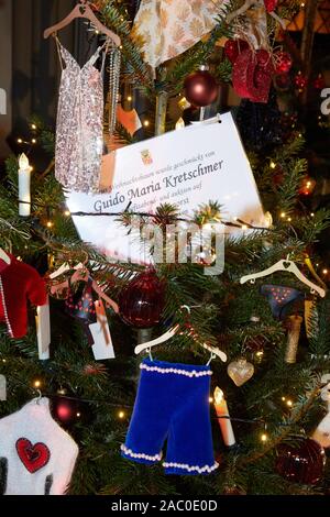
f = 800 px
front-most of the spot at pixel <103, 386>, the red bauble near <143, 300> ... the red bauble near <143, 300>
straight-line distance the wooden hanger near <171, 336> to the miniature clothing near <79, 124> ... 0.34 m
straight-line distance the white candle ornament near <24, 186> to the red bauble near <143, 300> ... 0.26 m
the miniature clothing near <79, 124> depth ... 1.20 m
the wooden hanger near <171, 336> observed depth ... 1.19 m
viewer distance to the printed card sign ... 1.25 m
